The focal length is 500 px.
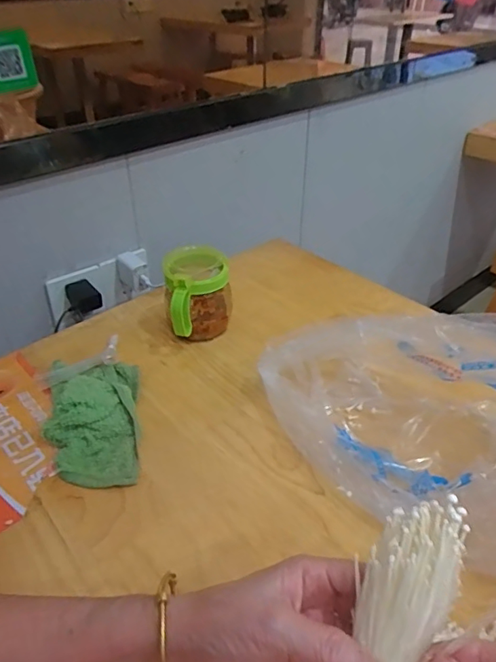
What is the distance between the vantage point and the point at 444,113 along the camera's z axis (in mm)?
1271

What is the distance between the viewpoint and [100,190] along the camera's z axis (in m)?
0.717

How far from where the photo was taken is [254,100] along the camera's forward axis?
82.8 centimetres

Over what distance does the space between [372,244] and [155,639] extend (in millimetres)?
1276

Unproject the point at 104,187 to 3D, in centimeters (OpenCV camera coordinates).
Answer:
(-20.6, -20.7, 71.8)

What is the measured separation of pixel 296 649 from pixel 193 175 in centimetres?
74.6

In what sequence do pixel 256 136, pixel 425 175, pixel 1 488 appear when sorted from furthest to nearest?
pixel 425 175 → pixel 256 136 → pixel 1 488

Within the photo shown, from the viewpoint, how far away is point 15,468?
0.479m

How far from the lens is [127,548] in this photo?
1.373ft

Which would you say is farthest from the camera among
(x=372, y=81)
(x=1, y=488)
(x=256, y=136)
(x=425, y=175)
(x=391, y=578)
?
(x=425, y=175)

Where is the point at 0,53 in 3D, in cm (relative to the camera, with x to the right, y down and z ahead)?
(-27.2, -30.4, 54.8)

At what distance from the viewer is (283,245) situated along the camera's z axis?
0.860 meters

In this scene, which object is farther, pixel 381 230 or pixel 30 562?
pixel 381 230

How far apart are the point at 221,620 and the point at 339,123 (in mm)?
955

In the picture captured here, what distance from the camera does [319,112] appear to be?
0.957 m

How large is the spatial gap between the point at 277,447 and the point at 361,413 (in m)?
0.103

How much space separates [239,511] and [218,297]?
0.264 m

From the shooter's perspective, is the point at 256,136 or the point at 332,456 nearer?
the point at 332,456

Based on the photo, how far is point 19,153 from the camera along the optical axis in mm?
603

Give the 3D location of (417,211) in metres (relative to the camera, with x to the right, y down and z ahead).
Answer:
(0.481, -0.339, 1.425)

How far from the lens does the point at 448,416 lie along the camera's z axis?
0.493m

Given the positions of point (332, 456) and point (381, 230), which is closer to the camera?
point (332, 456)

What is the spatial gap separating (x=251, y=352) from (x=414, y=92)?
2.846ft
